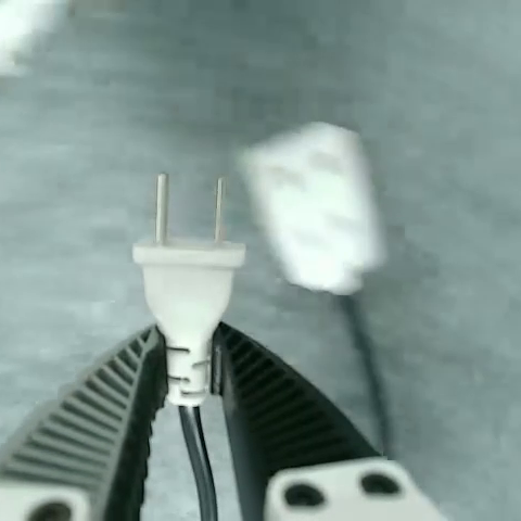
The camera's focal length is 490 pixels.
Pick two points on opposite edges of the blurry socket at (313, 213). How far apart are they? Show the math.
Real span ≈ 4.1 cm
Edges: (262, 230), (373, 195)
Span in the image = √((373 − 262)² + (230 − 195)²) = 116 px
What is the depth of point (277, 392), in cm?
10.1
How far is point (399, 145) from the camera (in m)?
0.167
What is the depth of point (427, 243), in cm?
18.3
